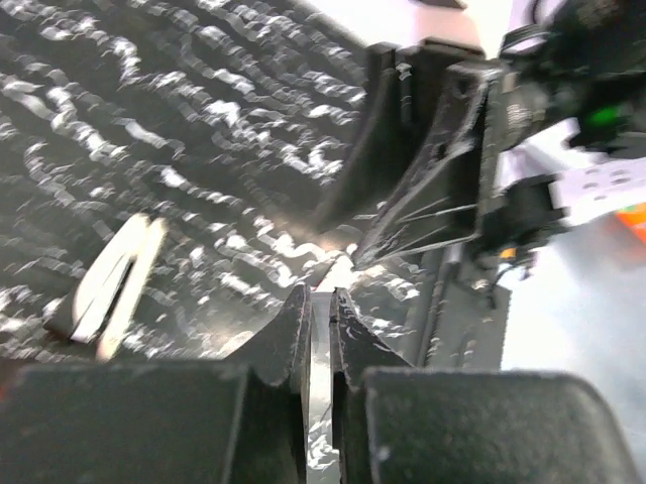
What's farther from the viewpoint: the spot at column 74, row 128 or the spot at column 418, row 331? The spot at column 418, row 331 is more distant.
What is the distance between the camera and the spot at column 421, row 363? That's 78 millimetres.
How far from the spot at column 361, row 277 is the spot at column 74, row 128? Around 394 millimetres.
Which is farther from the spot the photo was taken from, the spot at column 442, row 67 or the spot at column 361, row 277? The spot at column 361, row 277 sits farther back.
How far away does the spot at column 517, row 50 sit from the point where this was shot? That's 237 millimetres.
